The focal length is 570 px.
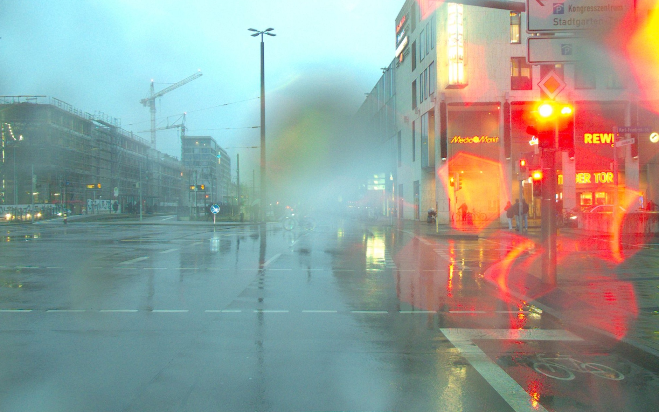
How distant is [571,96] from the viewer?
147 feet

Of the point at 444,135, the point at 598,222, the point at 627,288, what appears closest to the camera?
the point at 627,288

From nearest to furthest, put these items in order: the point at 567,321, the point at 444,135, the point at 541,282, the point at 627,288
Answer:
the point at 567,321
the point at 627,288
the point at 541,282
the point at 444,135

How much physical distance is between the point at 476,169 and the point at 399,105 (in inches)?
595

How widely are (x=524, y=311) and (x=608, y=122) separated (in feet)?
152

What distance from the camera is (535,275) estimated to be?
12.0 meters

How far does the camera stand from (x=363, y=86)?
55948 millimetres

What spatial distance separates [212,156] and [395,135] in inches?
903

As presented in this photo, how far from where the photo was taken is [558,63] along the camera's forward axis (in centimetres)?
1056

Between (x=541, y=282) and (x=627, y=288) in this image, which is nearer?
(x=627, y=288)

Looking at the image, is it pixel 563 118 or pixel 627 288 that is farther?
pixel 563 118

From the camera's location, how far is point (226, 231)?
39.4m

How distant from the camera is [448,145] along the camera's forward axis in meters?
45.1

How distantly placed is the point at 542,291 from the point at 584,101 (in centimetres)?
3975

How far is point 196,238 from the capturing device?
38882 mm

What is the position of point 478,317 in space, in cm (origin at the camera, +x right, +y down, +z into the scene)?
(201, 144, 761)

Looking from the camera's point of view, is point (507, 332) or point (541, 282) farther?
point (541, 282)

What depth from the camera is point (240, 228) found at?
1555 inches

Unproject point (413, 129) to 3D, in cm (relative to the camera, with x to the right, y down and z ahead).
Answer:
(816, -708, 5484)

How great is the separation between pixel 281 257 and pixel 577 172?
43.7 m

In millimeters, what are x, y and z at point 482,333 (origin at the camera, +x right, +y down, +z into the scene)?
(1828, 1452, 6753)

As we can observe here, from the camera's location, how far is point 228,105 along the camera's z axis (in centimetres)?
4571

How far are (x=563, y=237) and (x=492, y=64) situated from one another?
47.4ft
